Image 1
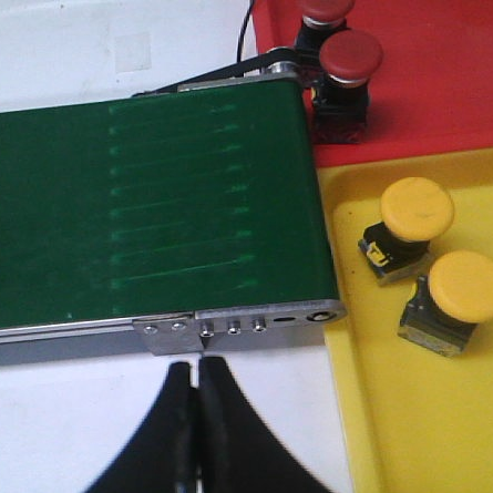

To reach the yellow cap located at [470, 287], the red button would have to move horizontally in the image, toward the right.
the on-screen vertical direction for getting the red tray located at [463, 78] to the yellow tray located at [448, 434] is down
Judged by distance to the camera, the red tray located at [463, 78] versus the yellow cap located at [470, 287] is farther.
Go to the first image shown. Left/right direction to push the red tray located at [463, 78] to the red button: left.
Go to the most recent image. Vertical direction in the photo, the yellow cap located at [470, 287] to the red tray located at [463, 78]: up.
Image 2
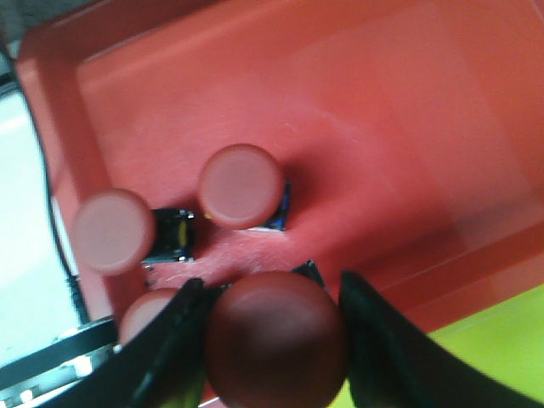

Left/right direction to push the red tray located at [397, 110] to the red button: left.
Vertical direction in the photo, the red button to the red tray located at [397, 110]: up.
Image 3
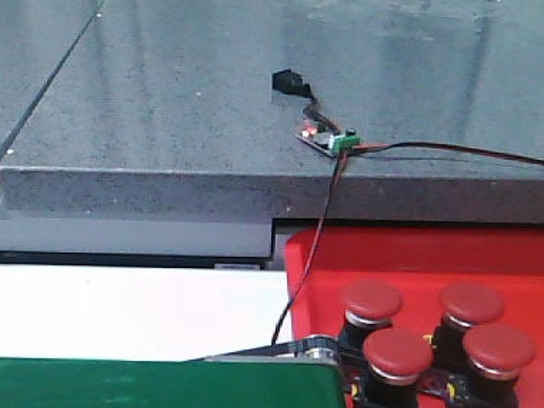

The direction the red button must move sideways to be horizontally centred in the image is left.
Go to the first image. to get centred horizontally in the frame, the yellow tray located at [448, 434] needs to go left.
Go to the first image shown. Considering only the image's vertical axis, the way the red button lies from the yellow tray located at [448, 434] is up.
